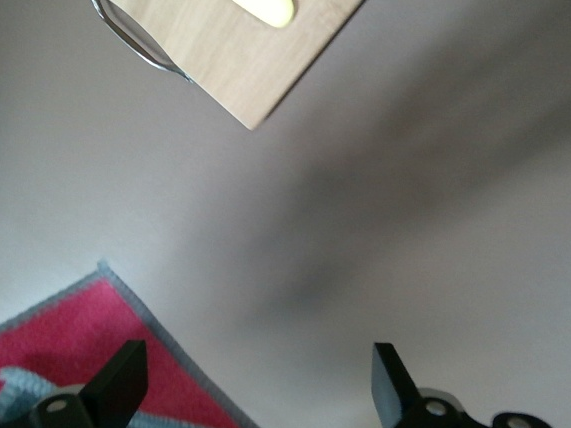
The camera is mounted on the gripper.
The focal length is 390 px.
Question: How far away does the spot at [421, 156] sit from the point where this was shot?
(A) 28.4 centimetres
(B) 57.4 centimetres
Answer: (A) 28.4 centimetres

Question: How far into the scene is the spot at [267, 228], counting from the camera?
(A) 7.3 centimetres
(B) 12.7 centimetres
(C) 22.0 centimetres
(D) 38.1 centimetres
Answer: (D) 38.1 centimetres

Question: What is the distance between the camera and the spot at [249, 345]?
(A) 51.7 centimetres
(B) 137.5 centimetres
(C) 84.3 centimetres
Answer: (A) 51.7 centimetres

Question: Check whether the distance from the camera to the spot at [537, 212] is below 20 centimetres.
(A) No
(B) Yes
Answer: (A) No

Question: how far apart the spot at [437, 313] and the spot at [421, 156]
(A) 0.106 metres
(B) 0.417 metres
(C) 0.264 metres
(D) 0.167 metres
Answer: (D) 0.167 metres

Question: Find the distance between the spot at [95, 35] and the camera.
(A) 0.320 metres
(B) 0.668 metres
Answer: (A) 0.320 metres

